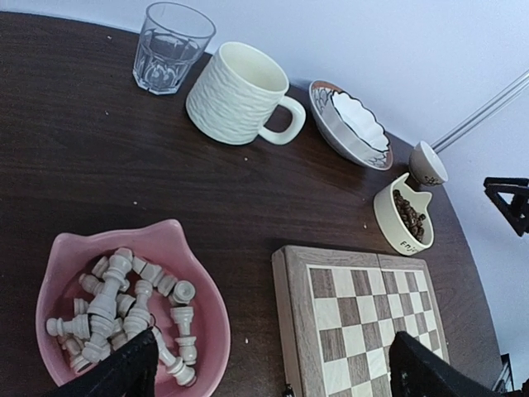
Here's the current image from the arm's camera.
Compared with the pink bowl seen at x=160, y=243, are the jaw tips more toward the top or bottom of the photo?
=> bottom
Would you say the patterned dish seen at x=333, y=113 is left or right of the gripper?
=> right
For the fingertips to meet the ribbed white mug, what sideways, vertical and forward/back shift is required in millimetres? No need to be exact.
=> left by 35, up by 87, forward by 217
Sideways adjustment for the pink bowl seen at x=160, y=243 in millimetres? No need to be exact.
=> left by 77
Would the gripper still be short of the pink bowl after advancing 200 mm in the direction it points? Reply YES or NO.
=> NO
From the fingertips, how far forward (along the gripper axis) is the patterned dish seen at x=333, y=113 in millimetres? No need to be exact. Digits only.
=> 370
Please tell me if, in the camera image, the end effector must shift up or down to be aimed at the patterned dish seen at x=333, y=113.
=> up
